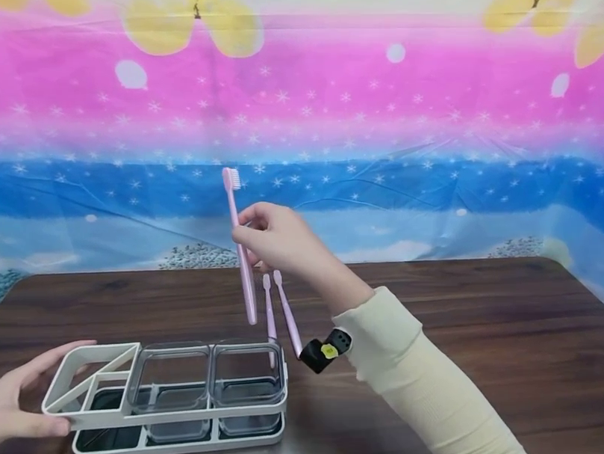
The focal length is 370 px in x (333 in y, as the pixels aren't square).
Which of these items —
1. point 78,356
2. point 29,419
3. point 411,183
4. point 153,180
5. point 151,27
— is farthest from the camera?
point 411,183

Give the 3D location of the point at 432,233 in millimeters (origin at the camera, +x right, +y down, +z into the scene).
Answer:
(244, 13, 704)

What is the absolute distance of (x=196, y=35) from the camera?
0.460m

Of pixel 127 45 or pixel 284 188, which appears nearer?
pixel 127 45

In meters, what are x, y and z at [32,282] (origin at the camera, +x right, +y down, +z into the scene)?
(-0.451, 0.103, 0.622)

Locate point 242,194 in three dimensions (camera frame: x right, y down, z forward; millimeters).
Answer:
(-95, -57, 597)

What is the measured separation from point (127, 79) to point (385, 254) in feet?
1.773

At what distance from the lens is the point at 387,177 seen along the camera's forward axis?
2.099 feet

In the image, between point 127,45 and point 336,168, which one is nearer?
point 127,45

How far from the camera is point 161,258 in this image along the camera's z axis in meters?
0.647

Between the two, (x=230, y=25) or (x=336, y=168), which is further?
(x=336, y=168)

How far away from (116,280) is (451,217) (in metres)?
0.603

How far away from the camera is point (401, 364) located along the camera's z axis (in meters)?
0.317

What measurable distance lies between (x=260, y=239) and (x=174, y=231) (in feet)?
1.058

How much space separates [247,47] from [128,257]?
16.56 inches

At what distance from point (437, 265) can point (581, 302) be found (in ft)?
0.829

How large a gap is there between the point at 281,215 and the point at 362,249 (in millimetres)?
388

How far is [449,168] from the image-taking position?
0.642 meters

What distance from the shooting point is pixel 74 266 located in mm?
635

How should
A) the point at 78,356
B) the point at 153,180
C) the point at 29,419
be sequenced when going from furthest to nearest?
the point at 153,180 → the point at 78,356 → the point at 29,419

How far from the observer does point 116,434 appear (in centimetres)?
41.4

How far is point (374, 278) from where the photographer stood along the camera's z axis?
26.23 inches

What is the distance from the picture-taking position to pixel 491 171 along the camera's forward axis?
2.106ft
